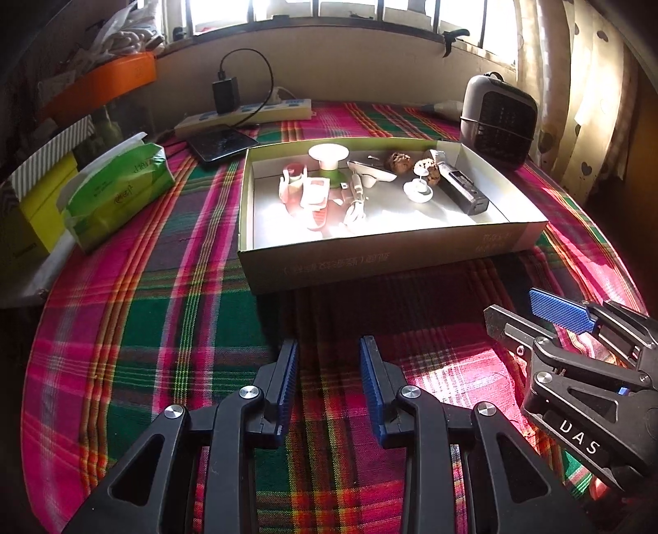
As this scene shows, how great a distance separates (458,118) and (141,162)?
562 mm

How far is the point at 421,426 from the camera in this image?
0.06 m

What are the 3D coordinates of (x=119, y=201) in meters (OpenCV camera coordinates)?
(-0.214, -0.079, 0.184)

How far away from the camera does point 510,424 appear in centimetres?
5.4

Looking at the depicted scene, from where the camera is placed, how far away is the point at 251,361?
0.12 metres

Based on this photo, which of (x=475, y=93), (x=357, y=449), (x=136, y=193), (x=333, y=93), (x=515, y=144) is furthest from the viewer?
(x=333, y=93)

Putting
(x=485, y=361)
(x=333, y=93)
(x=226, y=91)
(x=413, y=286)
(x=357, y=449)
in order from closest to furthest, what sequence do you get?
1. (x=357, y=449)
2. (x=485, y=361)
3. (x=413, y=286)
4. (x=226, y=91)
5. (x=333, y=93)

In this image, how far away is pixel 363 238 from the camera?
0.435 feet

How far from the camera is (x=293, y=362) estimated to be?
0.334 ft

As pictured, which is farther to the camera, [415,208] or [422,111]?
[422,111]

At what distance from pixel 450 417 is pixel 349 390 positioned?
5.8 cm

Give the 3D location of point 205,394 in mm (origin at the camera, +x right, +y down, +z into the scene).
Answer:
(-64, 60, 112)

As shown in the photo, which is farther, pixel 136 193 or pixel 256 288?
pixel 136 193

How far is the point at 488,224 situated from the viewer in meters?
0.14

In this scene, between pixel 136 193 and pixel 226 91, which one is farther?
pixel 226 91

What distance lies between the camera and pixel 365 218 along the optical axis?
194 mm

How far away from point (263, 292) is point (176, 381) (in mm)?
76

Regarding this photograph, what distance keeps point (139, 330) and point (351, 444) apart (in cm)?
14.6

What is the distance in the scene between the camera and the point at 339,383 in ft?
0.39

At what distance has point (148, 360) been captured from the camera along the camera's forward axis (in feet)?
0.40

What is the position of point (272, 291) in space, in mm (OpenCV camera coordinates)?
(-34, 7, 152)

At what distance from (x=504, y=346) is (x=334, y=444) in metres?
0.10

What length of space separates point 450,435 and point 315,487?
0.07m
